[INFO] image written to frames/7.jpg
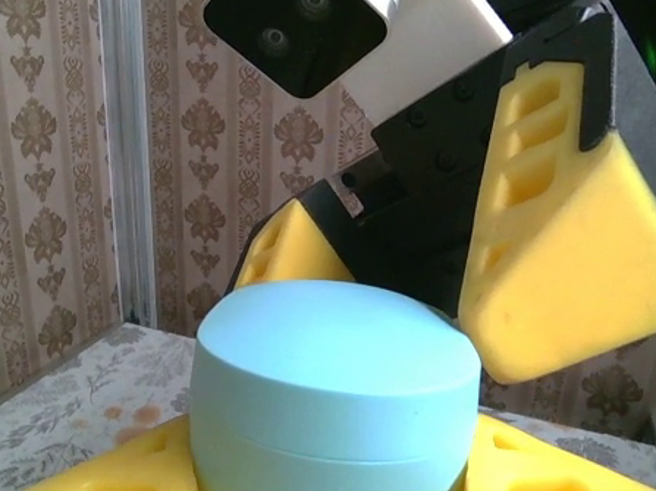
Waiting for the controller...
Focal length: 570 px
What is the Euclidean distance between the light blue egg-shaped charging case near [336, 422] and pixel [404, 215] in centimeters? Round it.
12 cm or so.

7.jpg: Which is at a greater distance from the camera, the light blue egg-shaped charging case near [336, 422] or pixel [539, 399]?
Looks like pixel [539, 399].

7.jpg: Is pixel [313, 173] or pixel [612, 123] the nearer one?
Pixel [612, 123] sits closer.

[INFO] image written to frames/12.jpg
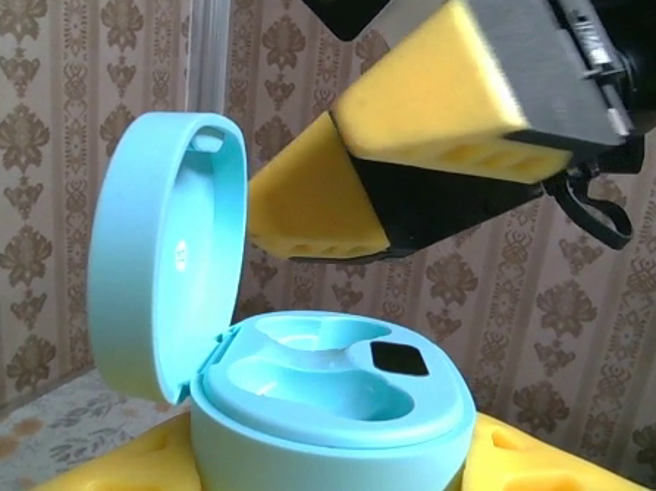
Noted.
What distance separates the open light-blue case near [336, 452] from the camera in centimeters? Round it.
About 6 cm.

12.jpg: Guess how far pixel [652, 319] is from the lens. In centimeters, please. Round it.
65 cm, roughly.

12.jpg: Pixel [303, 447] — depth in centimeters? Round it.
I'd say 6 cm.

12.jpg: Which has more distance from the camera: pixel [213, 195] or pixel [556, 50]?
The farther one is pixel [556, 50].

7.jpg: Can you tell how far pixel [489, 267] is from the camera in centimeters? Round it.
The depth is 9 cm.

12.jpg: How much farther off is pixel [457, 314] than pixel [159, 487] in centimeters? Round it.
The gap is 68 cm.

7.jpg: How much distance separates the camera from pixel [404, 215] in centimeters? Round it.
Estimated at 18 cm.

